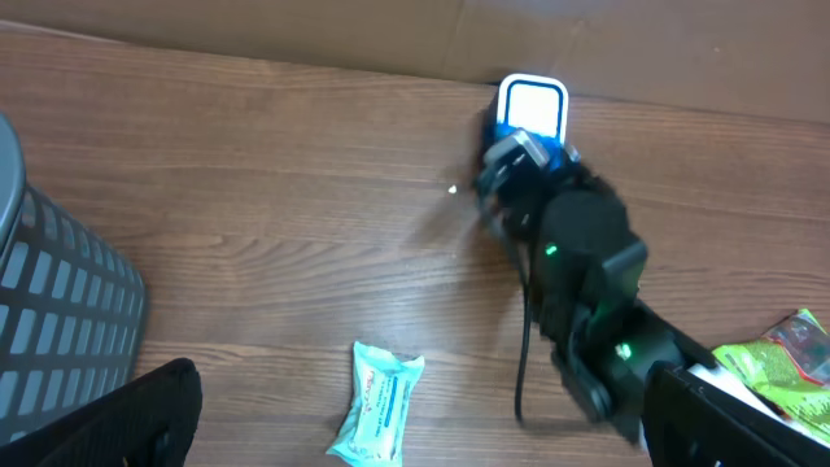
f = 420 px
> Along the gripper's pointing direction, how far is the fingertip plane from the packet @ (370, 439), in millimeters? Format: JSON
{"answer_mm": 216}
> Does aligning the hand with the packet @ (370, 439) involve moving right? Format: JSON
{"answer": false}
